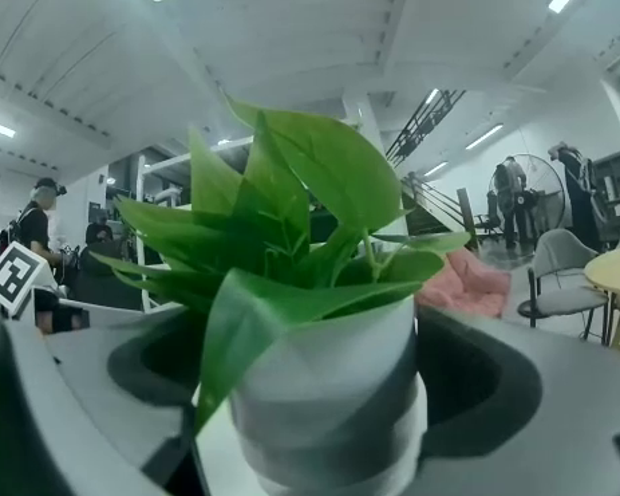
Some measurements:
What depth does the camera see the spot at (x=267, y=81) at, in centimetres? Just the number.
175.2
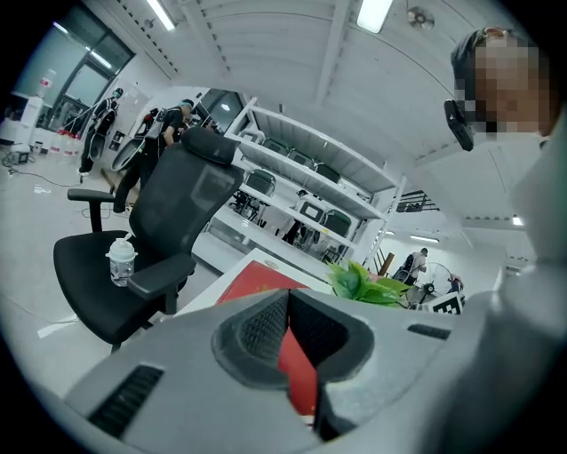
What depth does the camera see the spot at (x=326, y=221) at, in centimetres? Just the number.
134.7
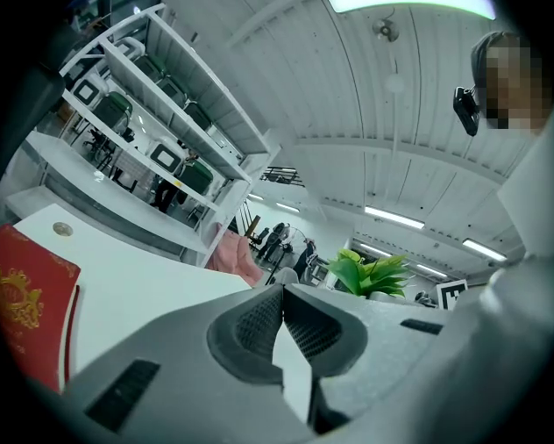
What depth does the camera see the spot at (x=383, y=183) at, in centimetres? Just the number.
201.2
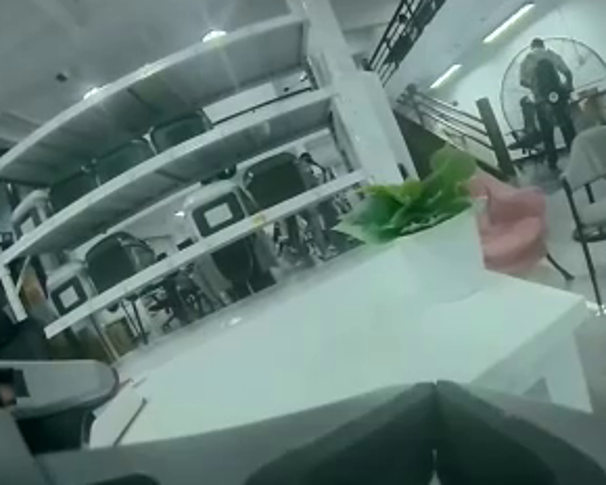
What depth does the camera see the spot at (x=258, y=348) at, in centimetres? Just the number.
59.2
